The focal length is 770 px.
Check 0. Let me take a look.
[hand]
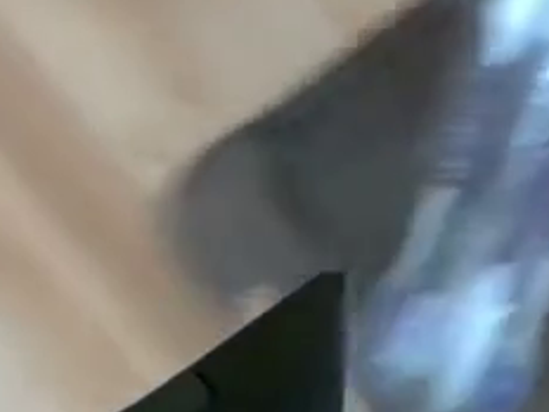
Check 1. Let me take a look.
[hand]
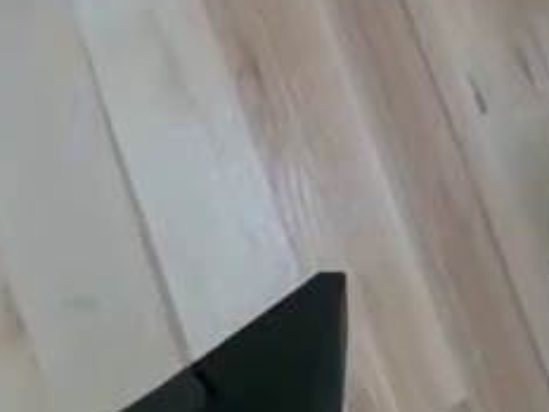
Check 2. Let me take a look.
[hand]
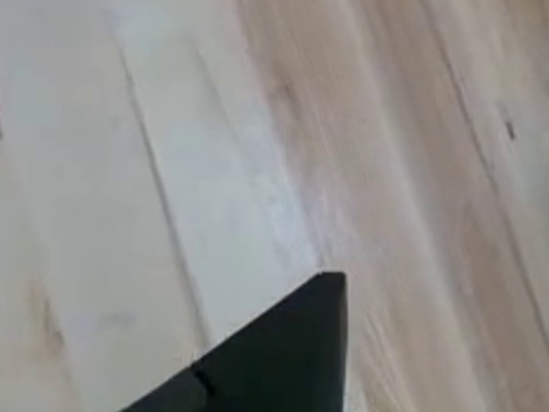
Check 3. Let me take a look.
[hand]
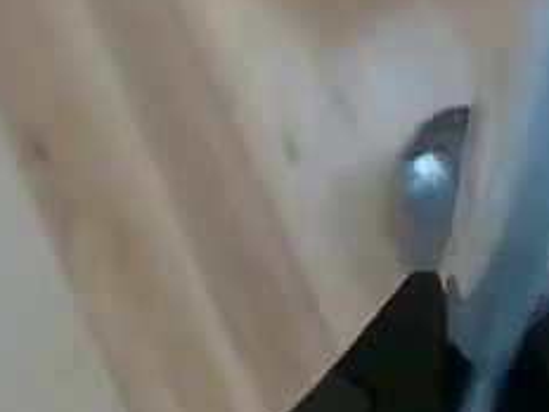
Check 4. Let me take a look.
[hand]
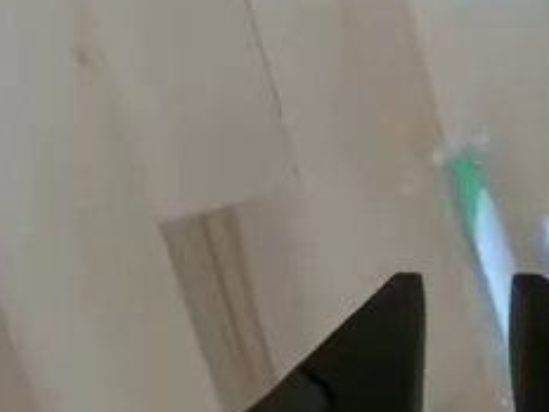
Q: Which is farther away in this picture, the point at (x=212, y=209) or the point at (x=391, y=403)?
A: The point at (x=212, y=209).
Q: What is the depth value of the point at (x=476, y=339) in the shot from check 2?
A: 28.4 cm.
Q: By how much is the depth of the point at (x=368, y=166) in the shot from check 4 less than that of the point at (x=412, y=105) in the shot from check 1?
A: 6.9 cm.
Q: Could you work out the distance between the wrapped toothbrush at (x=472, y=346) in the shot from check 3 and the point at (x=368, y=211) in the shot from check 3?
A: 21.6 cm.
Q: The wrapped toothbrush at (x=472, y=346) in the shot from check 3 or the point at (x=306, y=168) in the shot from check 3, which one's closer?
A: The wrapped toothbrush at (x=472, y=346) in the shot from check 3.
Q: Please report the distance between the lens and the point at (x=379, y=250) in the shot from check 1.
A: 28.1 cm.
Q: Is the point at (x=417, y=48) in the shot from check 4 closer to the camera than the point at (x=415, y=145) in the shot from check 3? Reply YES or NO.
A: YES.
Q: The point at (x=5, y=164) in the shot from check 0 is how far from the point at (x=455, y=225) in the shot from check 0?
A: 17.3 cm.
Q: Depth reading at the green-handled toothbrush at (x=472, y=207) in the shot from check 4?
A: 22.3 cm.
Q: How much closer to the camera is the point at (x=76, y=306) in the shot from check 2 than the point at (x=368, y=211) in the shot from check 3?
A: 4.0 cm.
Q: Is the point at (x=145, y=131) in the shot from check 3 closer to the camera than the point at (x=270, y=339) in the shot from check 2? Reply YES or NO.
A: NO.
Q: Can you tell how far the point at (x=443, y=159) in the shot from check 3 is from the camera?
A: 30.1 cm.
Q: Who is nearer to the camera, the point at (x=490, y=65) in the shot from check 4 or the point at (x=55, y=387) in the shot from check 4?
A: The point at (x=490, y=65) in the shot from check 4.
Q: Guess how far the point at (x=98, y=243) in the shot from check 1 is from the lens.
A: 26.1 cm.
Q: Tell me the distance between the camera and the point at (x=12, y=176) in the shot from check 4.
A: 23.7 cm.
